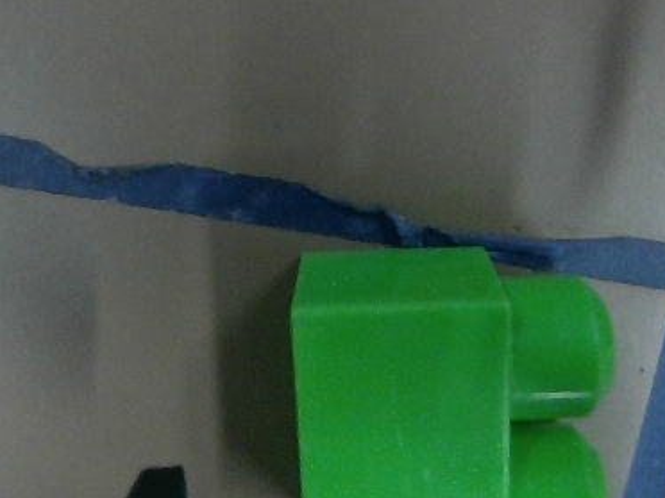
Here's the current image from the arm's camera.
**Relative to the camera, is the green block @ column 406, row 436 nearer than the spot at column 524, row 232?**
Yep

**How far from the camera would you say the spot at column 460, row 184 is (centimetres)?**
Around 16.4 cm.

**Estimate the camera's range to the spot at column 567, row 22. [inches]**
6.0 in or so.

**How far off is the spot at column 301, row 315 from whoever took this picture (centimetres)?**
I'd say 14.0 cm.

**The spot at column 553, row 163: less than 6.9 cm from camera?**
Nope

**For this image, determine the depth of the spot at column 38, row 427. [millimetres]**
The camera is 184 mm from the spot at column 38, row 427.

